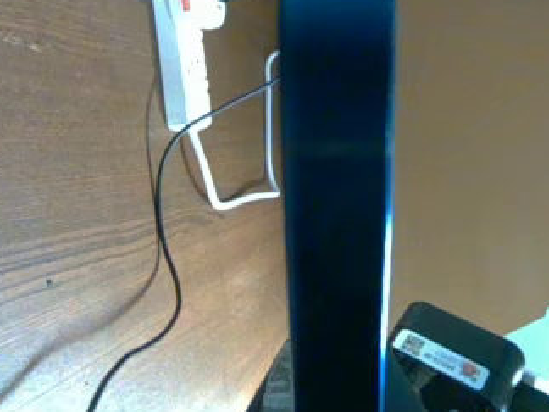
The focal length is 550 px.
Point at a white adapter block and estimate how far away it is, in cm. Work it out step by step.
Pixel: (183, 77)
Edge pixels: (157, 28), (215, 22)
Apparent span = √((215 - 157)² + (28 - 22)²) = 58 px
Physical span ≈ 5.8 cm
Distance = focal length × physical span / apparent span = 550 × 5.8 / 58 = 55.0 cm
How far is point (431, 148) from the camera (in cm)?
96.2
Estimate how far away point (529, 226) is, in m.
0.931
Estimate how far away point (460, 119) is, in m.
0.949
